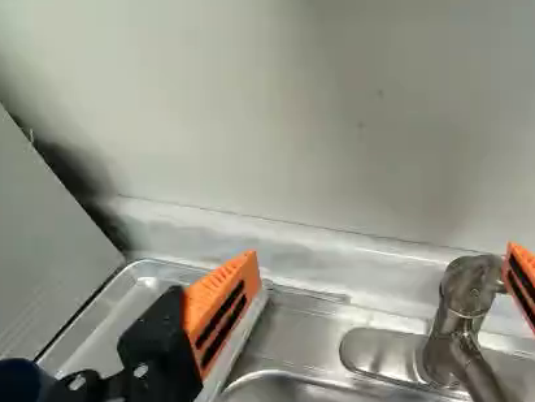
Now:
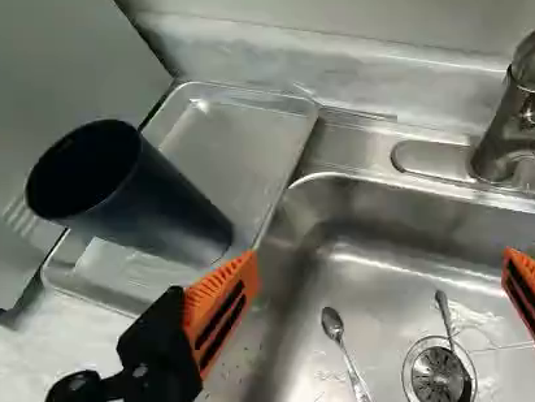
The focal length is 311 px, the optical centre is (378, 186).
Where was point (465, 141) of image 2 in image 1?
[421, 328]
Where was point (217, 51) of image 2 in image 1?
[175, 232]
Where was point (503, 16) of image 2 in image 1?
[439, 219]
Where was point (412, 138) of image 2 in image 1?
[364, 325]
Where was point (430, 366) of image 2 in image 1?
out of view
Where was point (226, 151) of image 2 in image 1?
hidden
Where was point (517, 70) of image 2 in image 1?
[447, 293]
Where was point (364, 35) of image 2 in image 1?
[316, 225]
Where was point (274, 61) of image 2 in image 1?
[230, 244]
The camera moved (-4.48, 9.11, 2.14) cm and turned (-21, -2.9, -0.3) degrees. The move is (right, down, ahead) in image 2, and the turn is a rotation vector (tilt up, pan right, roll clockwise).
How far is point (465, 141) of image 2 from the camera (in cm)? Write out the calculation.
Same point in image 1: (421, 328)
Lens distortion: small
Without the rotation = (421, 328) rotated by (21, 2.9, 0.3) degrees = (432, 206)
Parallax in y = 206 - 141 = 65 px
Pixels from centre = 206 - 186 = 20 px
Depth = (focal length * move down - pixels from centre * move ahead) / parallax = (311 * 9.11 - 20 * 2.14) / 65 = (2833.21 - 42.8) / 65 = 2790.41 / 65 = 42.9 cm
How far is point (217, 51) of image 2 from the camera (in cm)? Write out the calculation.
Same point in image 1: (175, 232)
Lens distortion: small
Without the rotation = (175, 232) rotated by (21, 2.9, 0.3) degrees = (194, 116)
Parallax in y = 116 - 51 = 65 px
Pixels from centre = 116 - 186 = -70 px
Depth = (focal length * move down - pixels from centre * move ahead) / parallax = (311 * 9.11 - (-70) * 2.14) / 65 = (2833.21 - (-149.8)) / 65 = 2983.01 / 65 = 45.9 cm
